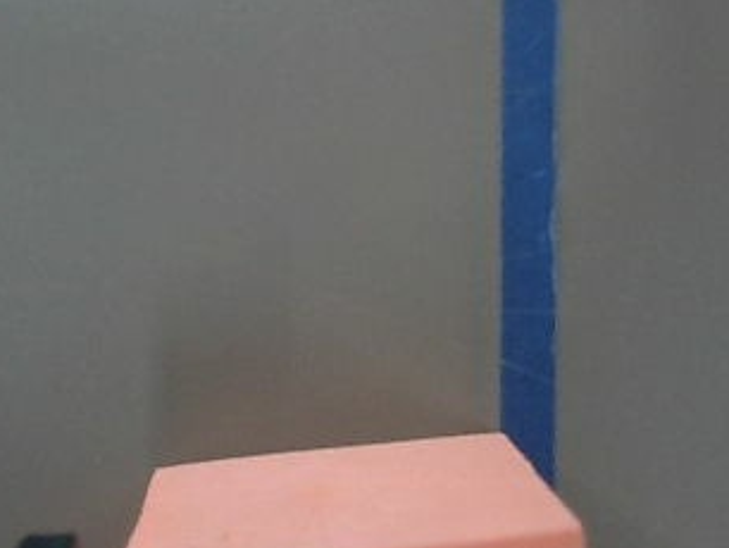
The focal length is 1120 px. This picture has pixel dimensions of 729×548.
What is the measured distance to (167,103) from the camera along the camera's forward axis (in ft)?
0.628

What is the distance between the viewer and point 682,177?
7.82 inches

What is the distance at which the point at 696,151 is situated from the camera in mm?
198

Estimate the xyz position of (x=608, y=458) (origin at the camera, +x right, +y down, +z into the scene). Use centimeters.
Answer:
(4.4, 3.3, 20.1)

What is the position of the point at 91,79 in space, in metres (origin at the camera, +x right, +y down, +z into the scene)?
(-0.047, -0.033, 0.190)

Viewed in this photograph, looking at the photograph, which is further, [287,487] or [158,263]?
[158,263]

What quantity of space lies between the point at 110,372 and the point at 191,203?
3.3cm

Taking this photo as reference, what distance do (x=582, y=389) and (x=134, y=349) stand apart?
0.080 meters

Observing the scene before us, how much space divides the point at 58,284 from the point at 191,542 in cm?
6.4

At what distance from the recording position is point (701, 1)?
19.7 centimetres

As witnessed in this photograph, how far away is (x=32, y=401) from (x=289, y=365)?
45mm

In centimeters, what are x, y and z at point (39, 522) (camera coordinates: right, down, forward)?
(-5.8, 4.4, 19.5)

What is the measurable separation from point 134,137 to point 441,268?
5.8 centimetres

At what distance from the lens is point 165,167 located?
19.2cm

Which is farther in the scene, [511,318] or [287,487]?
[511,318]

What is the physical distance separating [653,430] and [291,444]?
0.214ft

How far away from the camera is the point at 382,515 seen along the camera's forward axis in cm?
15.2

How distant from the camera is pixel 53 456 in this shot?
194 millimetres

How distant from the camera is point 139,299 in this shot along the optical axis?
19.3 centimetres

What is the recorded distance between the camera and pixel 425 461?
7.15 inches
